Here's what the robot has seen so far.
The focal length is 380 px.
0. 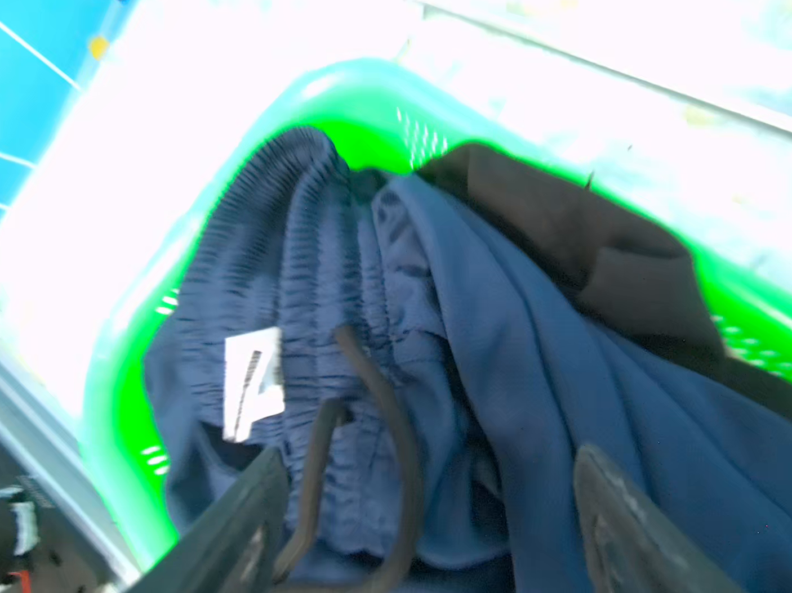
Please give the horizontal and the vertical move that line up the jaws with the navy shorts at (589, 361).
Right 5.5 cm, then up 0.3 cm.
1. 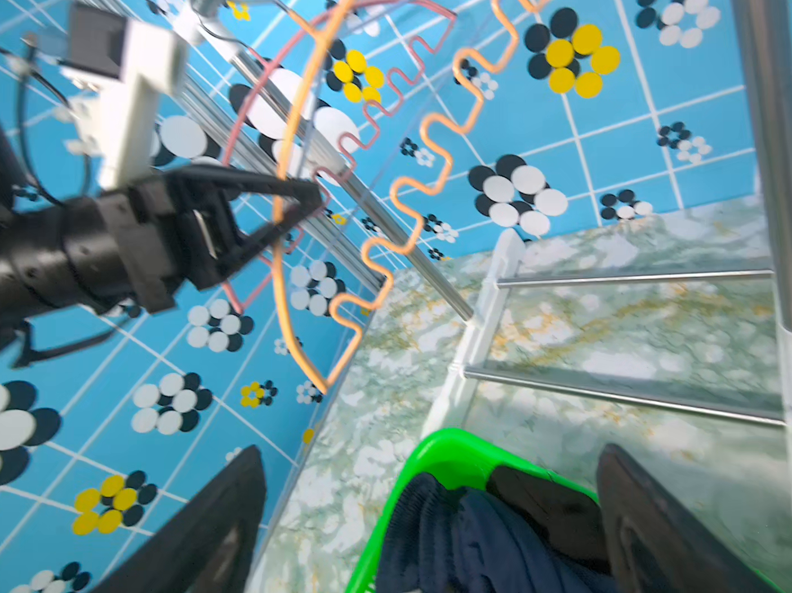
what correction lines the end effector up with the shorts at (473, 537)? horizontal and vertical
Right 4.5 cm, then down 26.5 cm.
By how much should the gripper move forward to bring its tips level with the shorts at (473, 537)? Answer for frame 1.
12.8 cm.
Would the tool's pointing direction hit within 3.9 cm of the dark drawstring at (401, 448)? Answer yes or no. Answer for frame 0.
Yes.
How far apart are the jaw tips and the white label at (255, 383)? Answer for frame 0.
7.7 cm.
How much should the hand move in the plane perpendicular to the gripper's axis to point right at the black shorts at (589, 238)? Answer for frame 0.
Right 6.9 cm, then up 2.3 cm.
